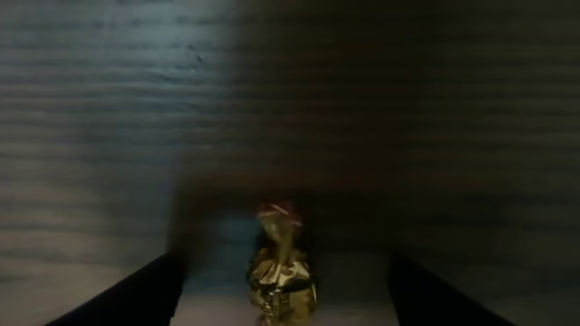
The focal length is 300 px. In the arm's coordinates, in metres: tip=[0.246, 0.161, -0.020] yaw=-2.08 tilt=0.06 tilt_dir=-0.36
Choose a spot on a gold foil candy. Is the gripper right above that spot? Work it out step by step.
Gold foil candy: at (283, 272)
Going straight down, the gripper lands at: (289, 256)
Offset right in the picture ≈ -0.001 m
Offset up in the picture ≈ 0.008 m, after correcting for the viewing angle (in raw pixels, the point is below the landing spot)
Picture right, in the arm's axes = (cos(yaw), sin(yaw)) = (cos(-2.08), sin(-2.08)) = (-0.487, -0.873)
Picture up, in the arm's axes = (-sin(yaw), cos(yaw)) = (0.873, -0.487)
Move = offset right × picture right + offset up × picture up = -0.001 × (-0.487, -0.873) + 0.008 × (0.873, -0.487) = (0.007, -0.003) m
Goal = tip + move = (0.246, 0.161) + (0.007, -0.003) = (0.253, 0.158) m
Length of the move = √(0.007² + (-0.003)²) = 0.008 m
Lined up (within 0.02 m)? 0.008 < 0.02, so yes
